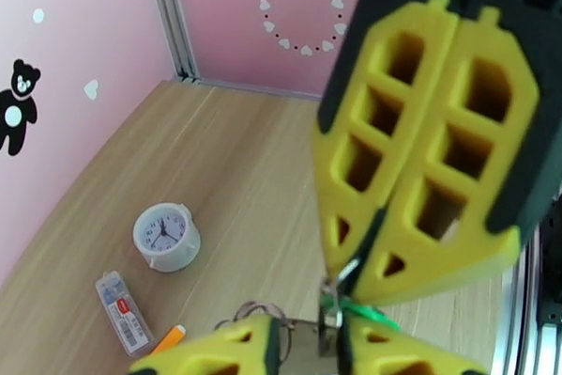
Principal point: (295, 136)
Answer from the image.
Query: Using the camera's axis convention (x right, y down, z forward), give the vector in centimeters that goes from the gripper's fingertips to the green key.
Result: (1.2, -0.6, -0.4)
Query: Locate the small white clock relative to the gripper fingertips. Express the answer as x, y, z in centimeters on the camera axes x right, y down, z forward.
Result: (-19.1, 8.7, 39.4)
